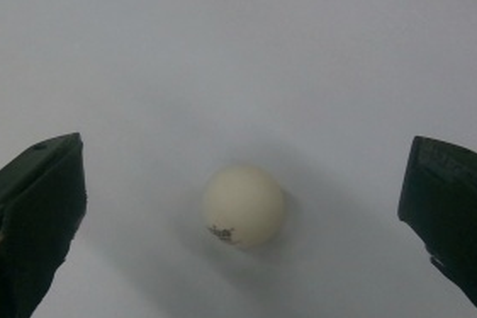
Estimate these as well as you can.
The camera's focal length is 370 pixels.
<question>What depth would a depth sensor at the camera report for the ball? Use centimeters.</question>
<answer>approx. 16.4 centimetres</answer>
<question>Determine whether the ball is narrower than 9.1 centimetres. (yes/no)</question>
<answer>yes</answer>
